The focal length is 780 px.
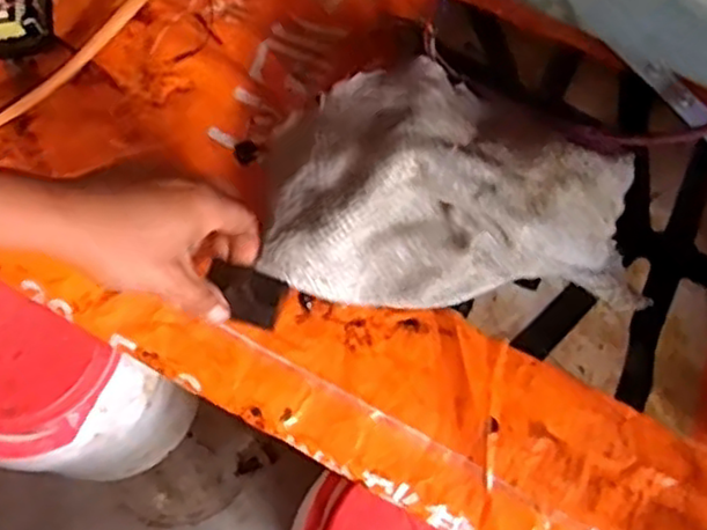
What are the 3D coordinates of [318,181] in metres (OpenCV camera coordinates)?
(-0.021, -0.050, 0.471)

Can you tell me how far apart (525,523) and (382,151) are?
0.771ft

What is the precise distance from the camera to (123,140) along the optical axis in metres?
0.54

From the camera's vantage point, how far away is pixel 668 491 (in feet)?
1.55

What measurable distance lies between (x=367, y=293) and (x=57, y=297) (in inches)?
7.83

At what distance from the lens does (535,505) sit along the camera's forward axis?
46.4 centimetres

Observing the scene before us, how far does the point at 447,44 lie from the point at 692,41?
1.496 ft

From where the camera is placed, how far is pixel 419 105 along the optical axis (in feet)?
1.49

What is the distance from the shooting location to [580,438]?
0.48 m

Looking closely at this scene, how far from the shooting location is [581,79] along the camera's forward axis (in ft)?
1.92

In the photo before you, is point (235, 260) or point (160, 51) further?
point (160, 51)

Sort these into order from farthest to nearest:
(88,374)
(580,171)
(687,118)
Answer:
1. (687,118)
2. (88,374)
3. (580,171)

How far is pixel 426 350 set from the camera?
1.632 feet

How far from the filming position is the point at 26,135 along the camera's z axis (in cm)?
53.9

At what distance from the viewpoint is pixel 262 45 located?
22.44 inches

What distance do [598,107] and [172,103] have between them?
30.7 cm

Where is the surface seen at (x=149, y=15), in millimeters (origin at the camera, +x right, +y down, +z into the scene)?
(-147, -180, 562)

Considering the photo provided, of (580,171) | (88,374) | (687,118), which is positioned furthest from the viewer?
(687,118)

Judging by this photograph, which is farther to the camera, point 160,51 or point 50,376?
point 160,51

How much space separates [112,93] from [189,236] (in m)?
0.20

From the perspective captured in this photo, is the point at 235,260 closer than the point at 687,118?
Yes

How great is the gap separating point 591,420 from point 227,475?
405 mm

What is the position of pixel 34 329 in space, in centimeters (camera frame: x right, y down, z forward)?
(-20.9, 4.2, 51.0)
